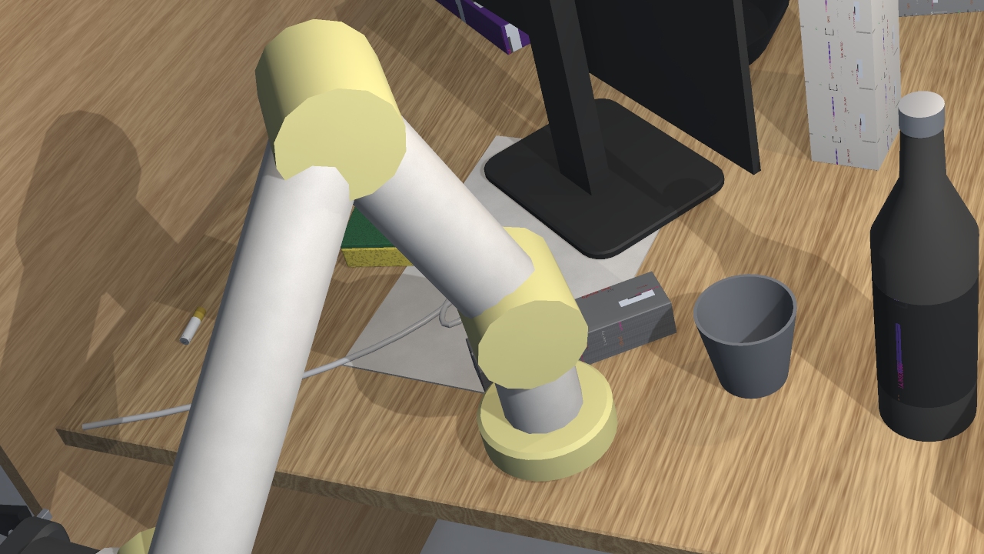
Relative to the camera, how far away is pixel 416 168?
98.8 cm

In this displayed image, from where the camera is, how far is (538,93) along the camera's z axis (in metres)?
1.603

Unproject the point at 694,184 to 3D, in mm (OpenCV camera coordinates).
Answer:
(200, -91, 1406)

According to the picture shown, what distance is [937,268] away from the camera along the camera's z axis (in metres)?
1.006

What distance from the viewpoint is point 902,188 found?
3.278ft

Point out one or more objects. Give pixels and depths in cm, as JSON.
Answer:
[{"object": "monitor", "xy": [639, 158], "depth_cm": 145.5}, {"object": "cup", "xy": [744, 322], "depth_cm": 122.4}]

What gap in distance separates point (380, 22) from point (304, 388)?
631 millimetres

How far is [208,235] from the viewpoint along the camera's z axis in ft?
5.040

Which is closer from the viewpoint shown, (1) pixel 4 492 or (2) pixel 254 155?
(2) pixel 254 155

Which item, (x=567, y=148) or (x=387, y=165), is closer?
(x=387, y=165)

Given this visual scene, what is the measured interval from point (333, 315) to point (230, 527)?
0.468 metres

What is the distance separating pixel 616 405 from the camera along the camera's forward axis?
1.227 m

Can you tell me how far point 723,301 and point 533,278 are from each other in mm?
209

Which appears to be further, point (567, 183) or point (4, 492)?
point (4, 492)

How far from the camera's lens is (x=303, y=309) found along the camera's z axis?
94.9cm

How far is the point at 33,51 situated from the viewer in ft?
4.571

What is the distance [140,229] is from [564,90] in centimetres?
52.0

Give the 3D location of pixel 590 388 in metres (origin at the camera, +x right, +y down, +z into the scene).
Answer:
(0.082, 0.094, 1.197)
